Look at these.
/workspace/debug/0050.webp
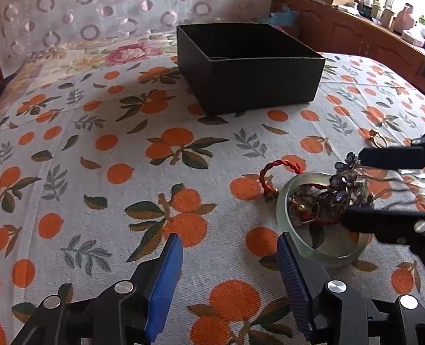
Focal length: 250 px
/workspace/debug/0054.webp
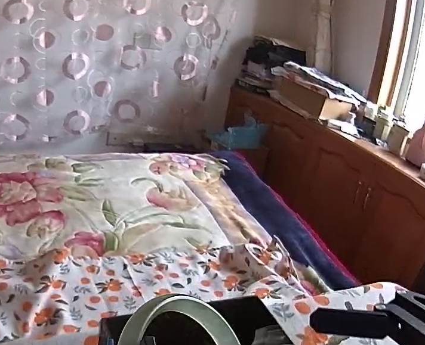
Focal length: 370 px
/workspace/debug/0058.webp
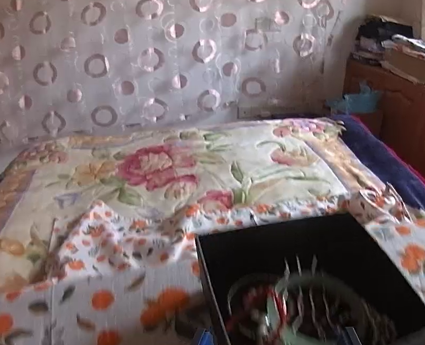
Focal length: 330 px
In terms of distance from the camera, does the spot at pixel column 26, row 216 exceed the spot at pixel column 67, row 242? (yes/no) yes
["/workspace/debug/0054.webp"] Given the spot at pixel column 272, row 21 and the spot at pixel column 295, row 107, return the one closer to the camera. Should be the spot at pixel column 295, row 107.
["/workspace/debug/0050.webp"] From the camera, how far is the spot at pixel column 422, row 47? 38.1 inches or so.
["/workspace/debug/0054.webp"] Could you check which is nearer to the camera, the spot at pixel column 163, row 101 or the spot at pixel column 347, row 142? Looks like the spot at pixel column 347, row 142.
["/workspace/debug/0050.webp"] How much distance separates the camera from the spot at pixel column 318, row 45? I'd estimate 61.6 inches.
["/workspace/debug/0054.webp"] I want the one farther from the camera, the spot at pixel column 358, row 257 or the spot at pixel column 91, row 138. The spot at pixel column 91, row 138 is the farther one.
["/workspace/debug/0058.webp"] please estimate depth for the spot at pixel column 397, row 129 I'd estimate 64.9 inches.
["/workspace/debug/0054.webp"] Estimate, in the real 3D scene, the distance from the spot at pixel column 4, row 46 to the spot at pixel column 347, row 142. Close to 66.1 inches.
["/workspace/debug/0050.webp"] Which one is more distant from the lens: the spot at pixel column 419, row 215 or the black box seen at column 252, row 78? The black box seen at column 252, row 78, it's more distant.
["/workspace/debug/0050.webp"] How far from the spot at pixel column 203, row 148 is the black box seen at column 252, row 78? 3.1 inches or so.
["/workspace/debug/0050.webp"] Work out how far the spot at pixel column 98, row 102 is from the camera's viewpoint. It's 9.7 inches away.
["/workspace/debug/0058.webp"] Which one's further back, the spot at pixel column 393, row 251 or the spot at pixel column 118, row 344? It's the spot at pixel column 393, row 251.
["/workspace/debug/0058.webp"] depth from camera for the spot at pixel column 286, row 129 50.5 inches.
